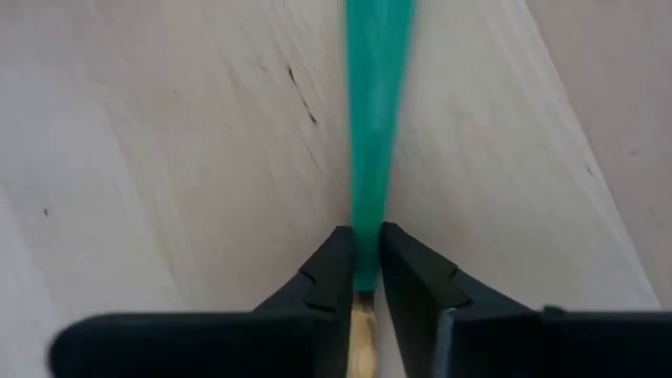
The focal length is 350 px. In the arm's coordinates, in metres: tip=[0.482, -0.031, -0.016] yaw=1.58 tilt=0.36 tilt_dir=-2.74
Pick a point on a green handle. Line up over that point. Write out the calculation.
Green handle: at (370, 189)
Spot straight below the gripper: (368, 247)
Error right in the picture ≈ 0.001 m
Error up in the picture ≈ 0.019 m
Picture right, in the arm's axes = (cos(yaw), sin(yaw)) = (cos(1.58), sin(1.58)) = (-0.009, 1.000)
Picture up, in the arm's axes = (-sin(yaw), cos(yaw)) = (-1.000, -0.009)
Move = error right · picture right + error up · picture up = 0.001 · (-0.009, 1.000) + 0.019 · (-1.000, -0.009) = (-0.019, 0.001) m
Target = tip + move = (0.482, -0.031) + (-0.019, 0.001) = (0.463, -0.030) m
Distance to move = √((-0.019)² + 0.001²) = 0.019 m
Lined up already (within 0.02 m)? 0.019 < 0.02, so yes
